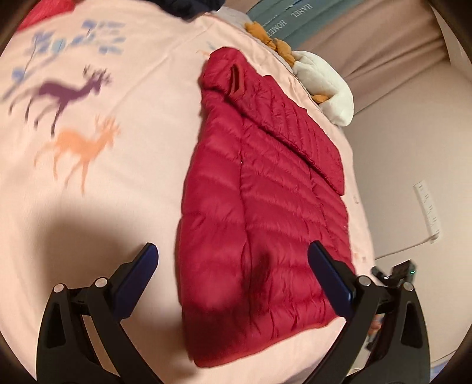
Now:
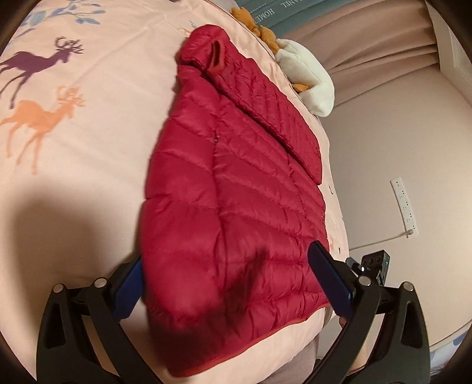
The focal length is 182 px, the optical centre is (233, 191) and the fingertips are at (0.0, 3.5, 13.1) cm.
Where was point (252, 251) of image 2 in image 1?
[274, 259]
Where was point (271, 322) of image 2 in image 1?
[291, 323]
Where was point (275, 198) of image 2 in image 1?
[297, 211]
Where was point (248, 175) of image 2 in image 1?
[272, 192]
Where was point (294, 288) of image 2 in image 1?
[314, 294]
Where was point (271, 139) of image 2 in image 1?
[293, 156]
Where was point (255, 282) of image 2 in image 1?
[276, 286]
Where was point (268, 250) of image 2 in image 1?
[289, 258]
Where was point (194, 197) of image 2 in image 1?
[224, 214]
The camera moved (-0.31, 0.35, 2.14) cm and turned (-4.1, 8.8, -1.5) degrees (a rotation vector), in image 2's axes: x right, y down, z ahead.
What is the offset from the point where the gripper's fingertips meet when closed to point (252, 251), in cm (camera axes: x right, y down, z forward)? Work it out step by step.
In image 1: (274, 259)
Lens distortion: small
With the camera's turn undone = (274, 259) rotated by (4.1, -8.8, 1.5) degrees = (243, 244)
Parallax in x = 243 − 252 = -9 px, too small to triangulate
Depth ≈ 12.5 cm
Right of the camera ≈ 1.3 cm
Down from the camera ≈ 4.3 cm
From the fingertips = (right, down, depth) − fingertips = (1.3, 4.3, 12.5) − (0.0, 3.5, 13.1) = (1.3, 0.8, -0.6) cm
Between the fingers? yes
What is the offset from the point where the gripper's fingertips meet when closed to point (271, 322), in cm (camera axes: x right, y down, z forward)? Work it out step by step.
In image 1: (291, 323)
Lens distortion: too large to triangulate
Depth ≈ 11.6 cm
Right of the camera ≈ 3.1 cm
Down from the camera ≈ 10.5 cm
From the fingertips = (right, down, depth) − fingertips = (3.1, 10.5, 11.6) − (0.0, 3.5, 13.1) = (3.1, 7.0, -1.5) cm
Between the fingers? no
